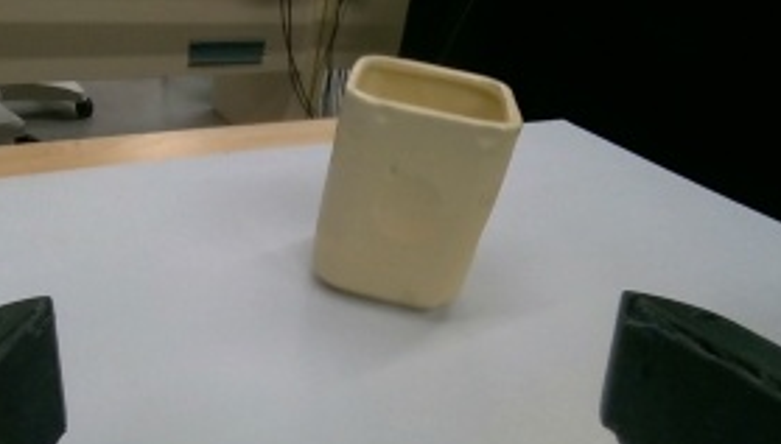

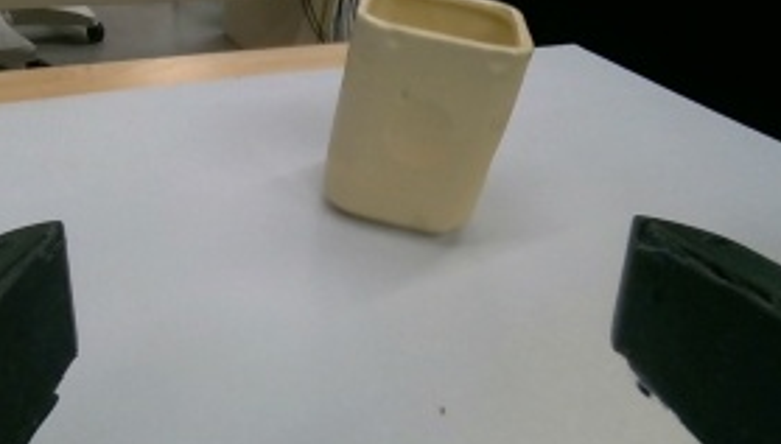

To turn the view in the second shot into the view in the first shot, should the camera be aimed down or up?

Up

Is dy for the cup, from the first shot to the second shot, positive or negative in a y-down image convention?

Negative

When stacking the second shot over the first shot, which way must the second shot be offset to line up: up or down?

Down

